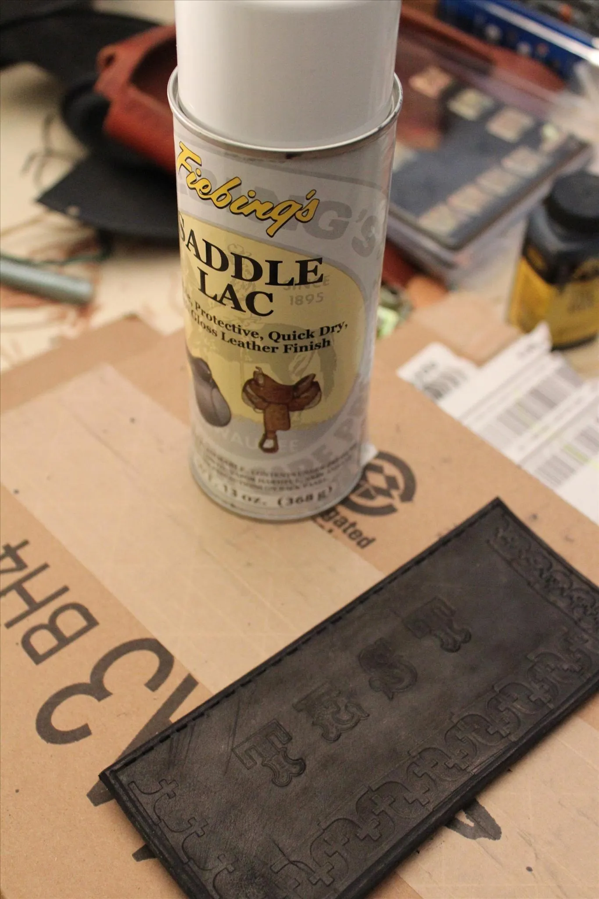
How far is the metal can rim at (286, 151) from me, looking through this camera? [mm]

379mm

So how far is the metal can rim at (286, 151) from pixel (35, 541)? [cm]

18.4cm

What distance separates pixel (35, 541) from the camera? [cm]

47.6cm

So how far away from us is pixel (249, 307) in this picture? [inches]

16.4in

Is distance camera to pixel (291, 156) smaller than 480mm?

yes

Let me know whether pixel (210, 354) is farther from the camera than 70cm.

no

